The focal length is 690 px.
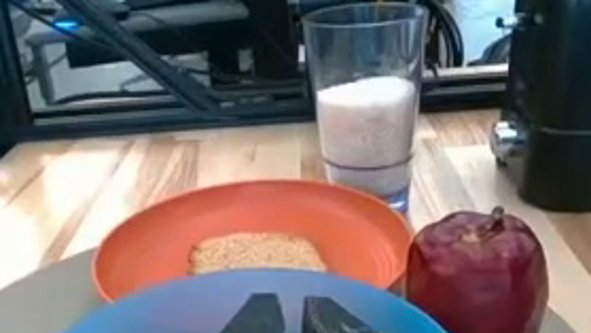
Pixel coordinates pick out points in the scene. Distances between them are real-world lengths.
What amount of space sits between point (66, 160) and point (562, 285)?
1.634 ft

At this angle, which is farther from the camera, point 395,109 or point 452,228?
point 395,109

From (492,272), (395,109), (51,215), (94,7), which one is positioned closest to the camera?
(492,272)

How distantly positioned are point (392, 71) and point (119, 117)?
1.330ft

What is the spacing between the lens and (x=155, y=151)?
709 mm

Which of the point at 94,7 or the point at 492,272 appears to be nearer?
the point at 492,272

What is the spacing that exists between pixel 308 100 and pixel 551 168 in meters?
0.325

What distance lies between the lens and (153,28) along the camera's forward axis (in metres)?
1.140

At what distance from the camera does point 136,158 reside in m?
0.691

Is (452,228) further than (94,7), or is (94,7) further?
(94,7)

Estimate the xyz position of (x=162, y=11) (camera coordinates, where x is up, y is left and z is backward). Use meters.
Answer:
(0.269, 0.236, -1.199)

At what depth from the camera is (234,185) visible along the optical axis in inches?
20.29

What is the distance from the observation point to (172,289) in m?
0.315

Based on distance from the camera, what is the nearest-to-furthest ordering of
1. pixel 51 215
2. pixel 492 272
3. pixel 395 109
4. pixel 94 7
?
pixel 492 272 → pixel 395 109 → pixel 51 215 → pixel 94 7

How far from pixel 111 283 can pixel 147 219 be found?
77 millimetres

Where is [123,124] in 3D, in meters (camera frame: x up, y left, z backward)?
(0.048, 0.199, -0.781)

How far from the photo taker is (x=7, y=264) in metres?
0.491

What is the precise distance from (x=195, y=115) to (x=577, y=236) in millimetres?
440

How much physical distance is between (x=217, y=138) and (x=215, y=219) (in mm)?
247

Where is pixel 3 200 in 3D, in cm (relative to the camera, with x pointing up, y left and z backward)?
(-3.1, 27.1, -60.9)

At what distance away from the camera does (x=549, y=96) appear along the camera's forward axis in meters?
0.496

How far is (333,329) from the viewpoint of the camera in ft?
0.293

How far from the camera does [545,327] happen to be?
0.380 m
